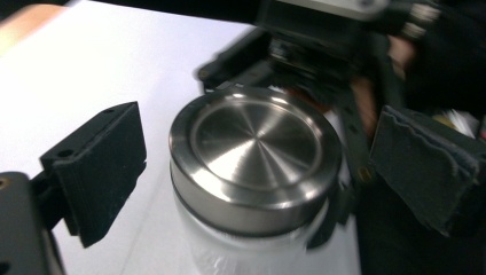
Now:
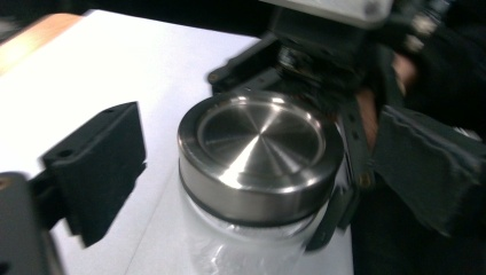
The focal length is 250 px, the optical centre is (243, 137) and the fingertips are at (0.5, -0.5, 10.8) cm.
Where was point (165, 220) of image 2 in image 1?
[162, 217]
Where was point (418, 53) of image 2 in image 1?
[419, 39]
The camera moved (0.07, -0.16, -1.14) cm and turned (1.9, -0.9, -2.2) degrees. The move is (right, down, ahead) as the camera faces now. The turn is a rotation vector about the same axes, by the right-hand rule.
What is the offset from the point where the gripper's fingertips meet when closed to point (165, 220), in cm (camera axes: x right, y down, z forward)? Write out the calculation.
Same point in image 1: (162, 217)
Lens distortion: small
Corrected for the turn = (162, 217) rotated by (-1.9, 0.9, 2.2) degrees = (162, 223)
Disparity in x = 162 - 165 = -3 px, too small to triangulate
Depth by eye: about 24.9 cm
Right of the camera = (x - centre x) * depth / focal length = (165 - 243) * 24.9 / 250 = -7.8 cm
Down from the camera = (y - centre y) * depth / focal length = (220 - 137) * 24.9 / 250 = 8.3 cm
From the fingertips = (right, down, depth) - fingertips = (-7.8, 8.3, 24.9) - (0.5, -0.5, 10.8) = (-8.3, 8.8, 14.1) cm
If I closed now, would that point be between the fingertips? no
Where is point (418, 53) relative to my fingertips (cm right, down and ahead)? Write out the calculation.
Same point in image 1: (419, 39)
Lens distortion: small
Corrected for the turn = (419, 39) rotated by (-1.9, 0.9, 2.2) degrees = (426, 54)
Disparity in x = 426 - 418 = 8 px, too small to triangulate
Depth by eye: about 21.6 cm
Right of the camera: about 15.4 cm
Down from the camera: about -7.4 cm
From the fingertips = (right, down, depth) - fingertips = (15.4, -7.4, 21.6) - (0.5, -0.5, 10.8) = (14.9, -6.9, 10.8) cm
If I closed now, would that point be between the fingertips? no
